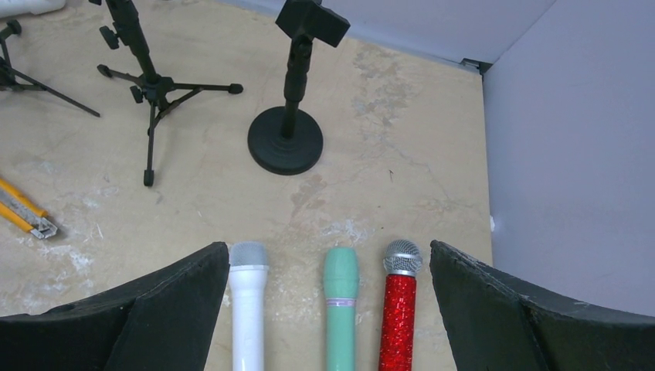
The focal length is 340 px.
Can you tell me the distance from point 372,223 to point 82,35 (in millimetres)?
514

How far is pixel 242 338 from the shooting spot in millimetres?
361

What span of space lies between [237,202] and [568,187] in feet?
1.42

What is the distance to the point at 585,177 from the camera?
0.41 meters

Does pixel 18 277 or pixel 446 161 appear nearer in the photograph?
pixel 18 277

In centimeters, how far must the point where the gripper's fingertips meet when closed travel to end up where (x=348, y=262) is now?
26.7

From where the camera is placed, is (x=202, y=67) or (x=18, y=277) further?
(x=202, y=67)

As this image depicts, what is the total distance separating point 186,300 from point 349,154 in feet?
1.40

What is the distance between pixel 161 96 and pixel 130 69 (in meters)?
0.12

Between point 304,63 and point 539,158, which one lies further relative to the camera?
point 539,158

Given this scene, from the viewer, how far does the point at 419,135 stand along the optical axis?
1.826 feet

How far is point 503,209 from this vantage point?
0.53 meters

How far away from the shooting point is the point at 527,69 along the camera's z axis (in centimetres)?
56.0

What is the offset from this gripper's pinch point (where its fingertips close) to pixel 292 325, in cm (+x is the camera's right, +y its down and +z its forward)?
(-4.8, 13.8, 25.7)

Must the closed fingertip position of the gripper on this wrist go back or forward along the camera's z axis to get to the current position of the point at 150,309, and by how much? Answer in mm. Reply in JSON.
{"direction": "back", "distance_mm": 66}

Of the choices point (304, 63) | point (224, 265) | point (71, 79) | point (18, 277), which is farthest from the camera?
point (71, 79)

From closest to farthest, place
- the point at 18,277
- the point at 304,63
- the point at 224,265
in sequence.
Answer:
the point at 224,265 < the point at 304,63 < the point at 18,277

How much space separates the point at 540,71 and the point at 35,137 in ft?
2.39

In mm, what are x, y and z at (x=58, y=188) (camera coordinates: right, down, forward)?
(-339, -1, 408)

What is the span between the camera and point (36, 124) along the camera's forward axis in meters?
0.43

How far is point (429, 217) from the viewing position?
502 millimetres

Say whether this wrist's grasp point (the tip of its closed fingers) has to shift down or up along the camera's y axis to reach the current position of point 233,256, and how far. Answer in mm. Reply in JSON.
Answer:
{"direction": "down", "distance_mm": 51}

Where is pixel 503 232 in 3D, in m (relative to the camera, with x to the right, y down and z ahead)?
(0.263, 0.065, 0.518)

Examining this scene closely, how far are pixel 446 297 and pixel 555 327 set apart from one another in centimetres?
6.3

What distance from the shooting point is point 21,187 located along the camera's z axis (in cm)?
40.0

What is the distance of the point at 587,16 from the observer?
0.46 m

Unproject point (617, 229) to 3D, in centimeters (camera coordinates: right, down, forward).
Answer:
(30.4, 4.3, 35.5)
